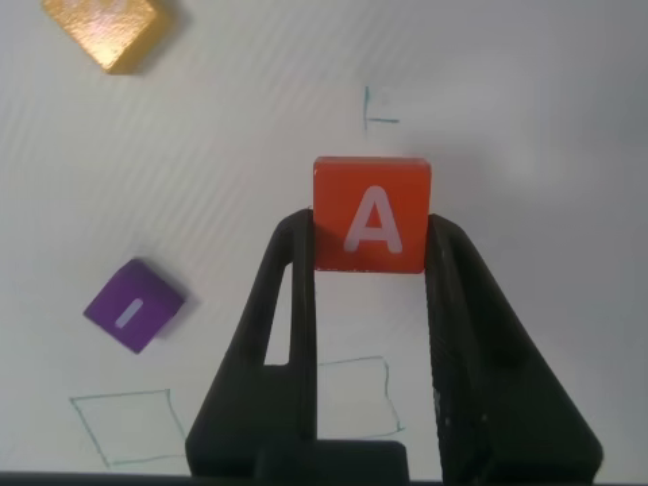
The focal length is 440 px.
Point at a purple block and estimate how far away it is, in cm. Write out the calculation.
Location: (138, 303)
Endpoints: (109, 334), (158, 278)
Size in the image = √((158 - 109)² + (334 - 278)²) = 74 px
Physical size ≈ 3.2 cm
Distance = focal length · physical size / size in the image = 440 · 3.2 / 74 = 19.0 cm
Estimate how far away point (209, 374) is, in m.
0.214
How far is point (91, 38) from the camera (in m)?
0.149
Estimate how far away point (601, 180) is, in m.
0.176
